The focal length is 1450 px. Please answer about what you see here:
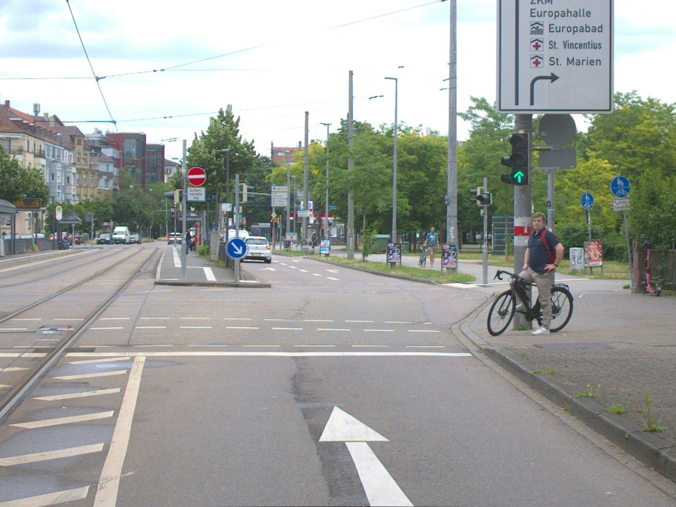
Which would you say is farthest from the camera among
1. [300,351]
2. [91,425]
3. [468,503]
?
[300,351]

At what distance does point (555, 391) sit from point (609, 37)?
10.5 meters

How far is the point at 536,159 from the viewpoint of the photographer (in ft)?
249

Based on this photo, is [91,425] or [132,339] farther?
[132,339]

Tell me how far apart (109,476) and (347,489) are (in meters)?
1.46

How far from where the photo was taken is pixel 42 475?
8686 millimetres

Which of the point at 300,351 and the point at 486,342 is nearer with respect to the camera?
the point at 300,351

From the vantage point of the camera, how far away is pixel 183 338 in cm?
1920

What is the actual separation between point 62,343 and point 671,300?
1454 cm

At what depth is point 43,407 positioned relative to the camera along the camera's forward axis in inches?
467

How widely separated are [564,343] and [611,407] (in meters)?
7.08

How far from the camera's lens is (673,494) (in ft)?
27.5

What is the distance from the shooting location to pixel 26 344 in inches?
712

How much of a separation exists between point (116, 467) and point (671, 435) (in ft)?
12.2

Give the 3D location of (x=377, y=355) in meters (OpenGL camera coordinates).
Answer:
(0.47, -1.18, -16.86)

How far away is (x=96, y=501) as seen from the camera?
7921mm

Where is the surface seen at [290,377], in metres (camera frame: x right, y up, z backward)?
(-0.47, -1.22, -14.39)

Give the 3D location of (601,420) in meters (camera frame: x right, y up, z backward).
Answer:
(2.03, -1.28, -11.14)

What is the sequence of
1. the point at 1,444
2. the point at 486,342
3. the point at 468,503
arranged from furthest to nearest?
the point at 486,342, the point at 1,444, the point at 468,503

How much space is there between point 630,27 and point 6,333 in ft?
34.0

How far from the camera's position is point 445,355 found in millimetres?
16880

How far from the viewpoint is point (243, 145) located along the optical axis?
195 feet
